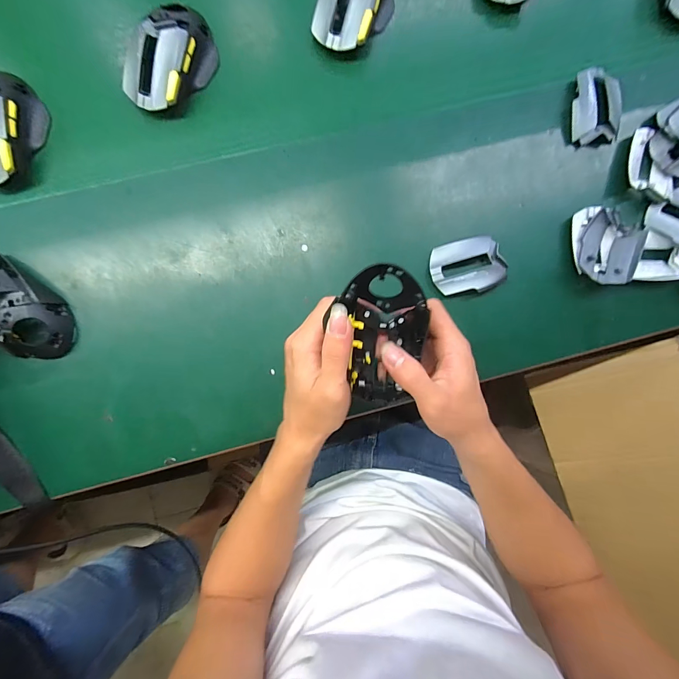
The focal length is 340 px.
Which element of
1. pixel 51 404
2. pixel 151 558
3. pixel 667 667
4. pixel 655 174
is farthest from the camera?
pixel 151 558

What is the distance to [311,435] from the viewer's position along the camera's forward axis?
10.87 inches

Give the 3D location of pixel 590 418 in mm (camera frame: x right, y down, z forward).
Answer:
(343, 109, 465)

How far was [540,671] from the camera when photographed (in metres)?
0.222

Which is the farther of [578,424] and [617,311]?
[578,424]

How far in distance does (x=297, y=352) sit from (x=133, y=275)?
0.692 feet

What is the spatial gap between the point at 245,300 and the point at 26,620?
0.466 metres

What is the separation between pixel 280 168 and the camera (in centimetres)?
36.4

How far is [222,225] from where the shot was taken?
1.185 feet

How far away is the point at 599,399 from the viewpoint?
17.94 inches

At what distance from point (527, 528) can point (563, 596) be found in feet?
0.189

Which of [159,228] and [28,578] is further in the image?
[28,578]

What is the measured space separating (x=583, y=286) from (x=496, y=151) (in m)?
0.177

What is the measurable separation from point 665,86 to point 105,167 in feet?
2.029

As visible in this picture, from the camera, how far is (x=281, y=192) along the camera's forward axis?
1.192 ft

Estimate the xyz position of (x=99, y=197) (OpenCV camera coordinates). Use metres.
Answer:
(-0.248, -0.147, 0.358)

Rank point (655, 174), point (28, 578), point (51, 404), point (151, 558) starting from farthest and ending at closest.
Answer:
point (28, 578) > point (151, 558) > point (655, 174) > point (51, 404)

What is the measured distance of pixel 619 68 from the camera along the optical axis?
0.391 metres

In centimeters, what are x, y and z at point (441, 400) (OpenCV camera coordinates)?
(7.7, 4.6, 25.6)

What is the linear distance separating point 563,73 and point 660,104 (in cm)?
11.1

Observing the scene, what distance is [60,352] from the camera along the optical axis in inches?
13.45

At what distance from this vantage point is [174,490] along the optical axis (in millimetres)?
1079

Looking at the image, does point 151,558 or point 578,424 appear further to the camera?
point 151,558
